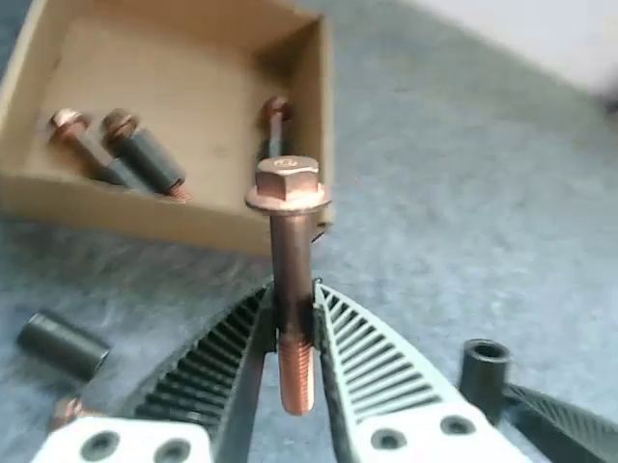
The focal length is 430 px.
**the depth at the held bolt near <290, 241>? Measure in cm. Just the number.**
10.8

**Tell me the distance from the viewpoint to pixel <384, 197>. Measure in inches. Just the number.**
12.4

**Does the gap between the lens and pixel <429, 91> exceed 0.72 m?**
nope

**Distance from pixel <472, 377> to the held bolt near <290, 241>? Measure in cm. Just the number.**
10.4

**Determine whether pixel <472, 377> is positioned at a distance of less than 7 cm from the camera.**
nope

